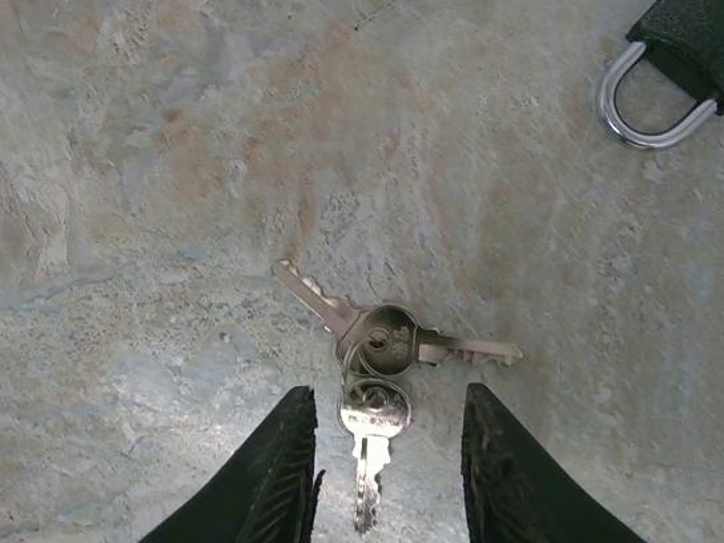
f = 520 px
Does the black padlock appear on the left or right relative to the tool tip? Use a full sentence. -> Aligning the TCP with the black padlock requires a shift to the right.
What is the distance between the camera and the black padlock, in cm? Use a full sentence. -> In this image, the depth of the black padlock is roughly 12.3 centimetres.
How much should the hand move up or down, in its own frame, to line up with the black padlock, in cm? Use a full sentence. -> In the eye-in-hand camera, the up/down gap between the gripper's aim and the black padlock is 6.2 centimetres up.
